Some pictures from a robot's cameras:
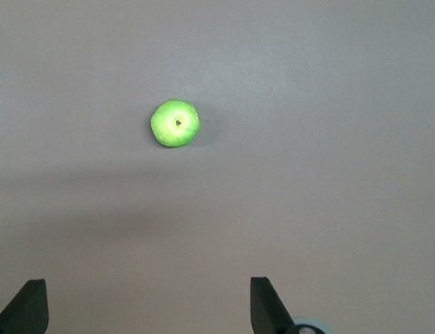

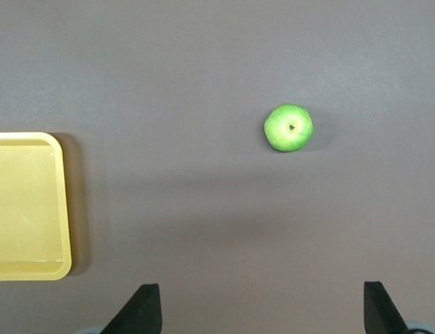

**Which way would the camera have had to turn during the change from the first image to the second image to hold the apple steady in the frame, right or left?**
right

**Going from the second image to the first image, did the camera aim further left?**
no

